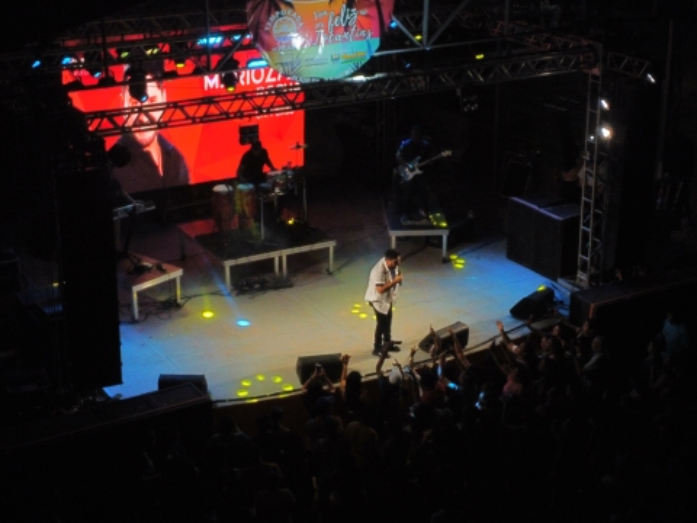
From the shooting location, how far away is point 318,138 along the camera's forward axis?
1765 centimetres

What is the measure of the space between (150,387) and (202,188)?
5.76 metres

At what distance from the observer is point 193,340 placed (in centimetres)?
1203

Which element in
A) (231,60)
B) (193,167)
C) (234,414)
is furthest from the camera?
(193,167)

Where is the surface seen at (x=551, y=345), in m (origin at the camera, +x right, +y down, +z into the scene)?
(1.80, 0.74, 9.87)

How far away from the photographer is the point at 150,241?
14.9 meters

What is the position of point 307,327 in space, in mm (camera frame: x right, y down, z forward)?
(-462, 738, 12413)

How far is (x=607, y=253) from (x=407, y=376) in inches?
148

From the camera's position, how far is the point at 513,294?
1337cm

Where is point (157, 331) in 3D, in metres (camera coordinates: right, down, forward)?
(-2.10, 0.78, 12.27)

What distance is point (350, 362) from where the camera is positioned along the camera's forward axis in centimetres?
1156

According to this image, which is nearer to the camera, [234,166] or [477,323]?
[477,323]

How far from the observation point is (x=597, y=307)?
11576 mm

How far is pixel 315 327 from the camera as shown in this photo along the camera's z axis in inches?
489

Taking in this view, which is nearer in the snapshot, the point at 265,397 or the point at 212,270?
the point at 265,397

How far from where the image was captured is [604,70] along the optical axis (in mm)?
12448

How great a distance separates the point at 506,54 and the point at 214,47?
3353 millimetres

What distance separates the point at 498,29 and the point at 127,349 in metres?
5.95

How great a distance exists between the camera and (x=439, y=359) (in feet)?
35.5

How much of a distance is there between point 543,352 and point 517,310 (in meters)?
2.56

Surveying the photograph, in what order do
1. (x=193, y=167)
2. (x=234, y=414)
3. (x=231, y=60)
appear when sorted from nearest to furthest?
(x=234, y=414) < (x=231, y=60) < (x=193, y=167)

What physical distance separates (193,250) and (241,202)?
1.05m
